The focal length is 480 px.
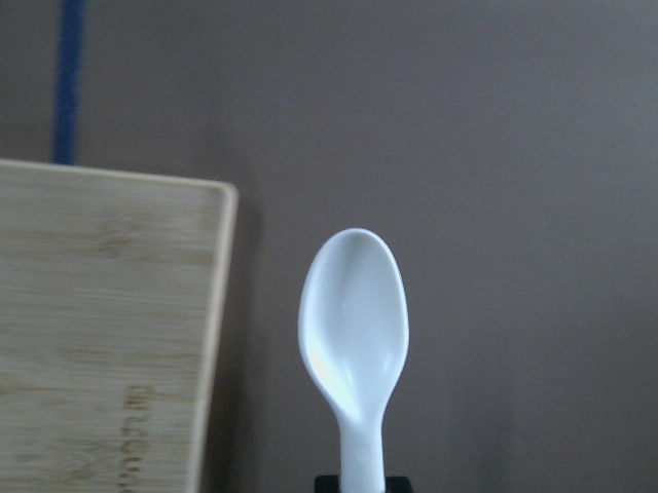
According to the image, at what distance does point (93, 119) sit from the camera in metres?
0.204

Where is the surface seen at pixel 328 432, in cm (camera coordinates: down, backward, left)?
(8.5, -22.2, 0.0)

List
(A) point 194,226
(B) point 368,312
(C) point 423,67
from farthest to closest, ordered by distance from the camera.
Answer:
(C) point 423,67 > (A) point 194,226 > (B) point 368,312

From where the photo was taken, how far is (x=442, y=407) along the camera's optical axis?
0.752 ft

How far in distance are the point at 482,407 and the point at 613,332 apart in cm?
7.7

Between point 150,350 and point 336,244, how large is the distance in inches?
3.49

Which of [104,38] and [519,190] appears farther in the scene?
[519,190]

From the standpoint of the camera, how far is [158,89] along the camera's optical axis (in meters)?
0.207

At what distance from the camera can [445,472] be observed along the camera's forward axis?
0.231 metres

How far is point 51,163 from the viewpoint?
0.203m

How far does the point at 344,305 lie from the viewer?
0.178 m

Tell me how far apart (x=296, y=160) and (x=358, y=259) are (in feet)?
0.195

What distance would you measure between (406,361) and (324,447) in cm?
5.5

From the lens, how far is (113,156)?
0.674ft

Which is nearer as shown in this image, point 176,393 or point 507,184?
point 176,393

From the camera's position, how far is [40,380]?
19.2cm

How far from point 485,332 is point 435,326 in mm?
26

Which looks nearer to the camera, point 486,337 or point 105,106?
point 105,106

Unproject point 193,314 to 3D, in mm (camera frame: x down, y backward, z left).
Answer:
(27, -199, 56)

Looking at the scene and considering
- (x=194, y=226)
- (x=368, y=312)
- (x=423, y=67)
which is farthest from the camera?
(x=423, y=67)

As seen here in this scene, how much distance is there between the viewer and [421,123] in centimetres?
22.2

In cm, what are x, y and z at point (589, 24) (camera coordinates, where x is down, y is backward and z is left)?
(-10.9, -23.1, -12.6)

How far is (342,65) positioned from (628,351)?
200 millimetres
